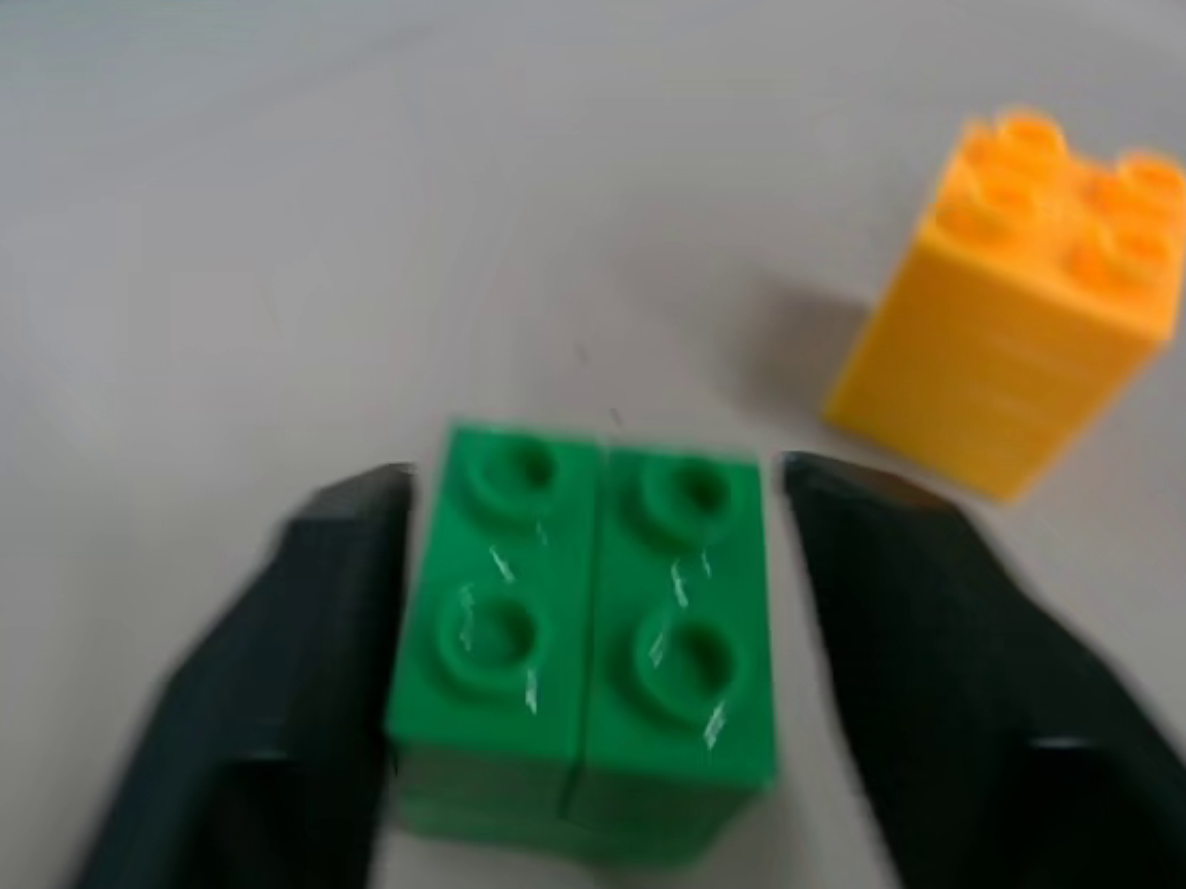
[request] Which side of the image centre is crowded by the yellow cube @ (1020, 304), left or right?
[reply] right
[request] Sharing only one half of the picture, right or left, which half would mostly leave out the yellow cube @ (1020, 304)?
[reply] left
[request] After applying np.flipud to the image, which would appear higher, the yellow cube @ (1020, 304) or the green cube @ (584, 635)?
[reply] the green cube
